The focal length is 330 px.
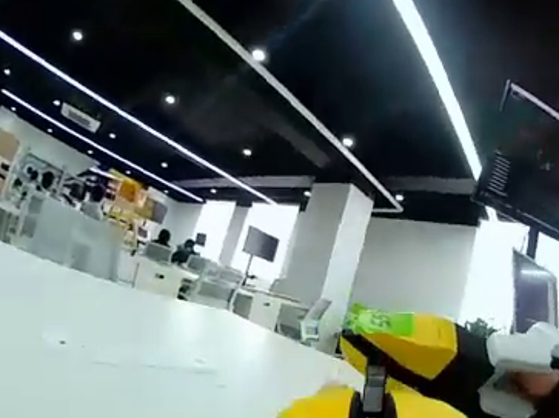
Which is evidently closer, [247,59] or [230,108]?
[247,59]

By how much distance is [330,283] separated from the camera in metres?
4.25

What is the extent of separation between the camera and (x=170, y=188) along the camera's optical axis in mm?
6634

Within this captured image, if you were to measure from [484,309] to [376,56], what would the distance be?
12.342ft

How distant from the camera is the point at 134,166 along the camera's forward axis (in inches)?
260.48

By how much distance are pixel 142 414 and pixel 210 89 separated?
13.446 feet

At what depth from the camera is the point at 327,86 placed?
3.23 m

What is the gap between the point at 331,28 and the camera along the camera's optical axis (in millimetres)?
2450

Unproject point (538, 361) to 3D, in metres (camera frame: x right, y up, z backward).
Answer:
(0.108, -0.067, -0.096)

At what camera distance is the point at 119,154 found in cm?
653.2

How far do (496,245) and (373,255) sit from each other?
2.20m

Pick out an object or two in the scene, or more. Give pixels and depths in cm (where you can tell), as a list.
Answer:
- white table (48, 394)
- hanging screen (556, 171): 62.5 cm
- cable (374, 394)

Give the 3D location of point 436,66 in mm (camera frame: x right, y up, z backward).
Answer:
(999, 998, -1867)

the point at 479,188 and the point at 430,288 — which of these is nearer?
the point at 479,188

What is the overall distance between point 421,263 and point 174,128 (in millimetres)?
4716

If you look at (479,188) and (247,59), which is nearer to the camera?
(479,188)

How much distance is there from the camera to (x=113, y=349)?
38.4 centimetres

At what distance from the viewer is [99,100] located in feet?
14.97
